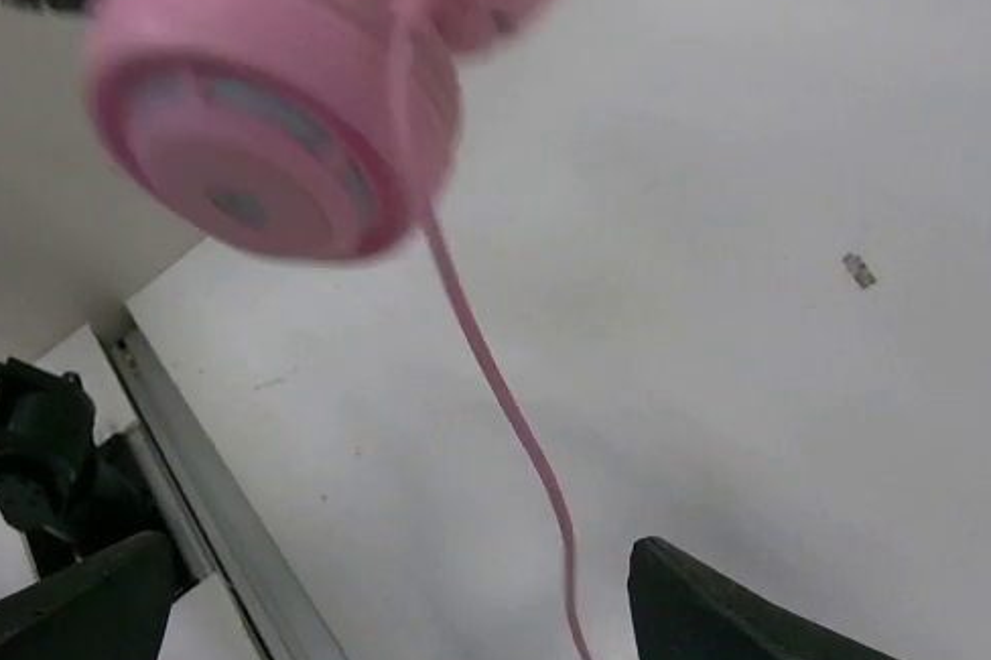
Prompt: If the wrist turned the camera toward the ear cup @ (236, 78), would it be turning left or right? Return JSON.
Response: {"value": "left"}

Prompt: With the camera held level facing north, which way from centre lies the ear cup, east or west? Return JSON.
Response: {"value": "west"}

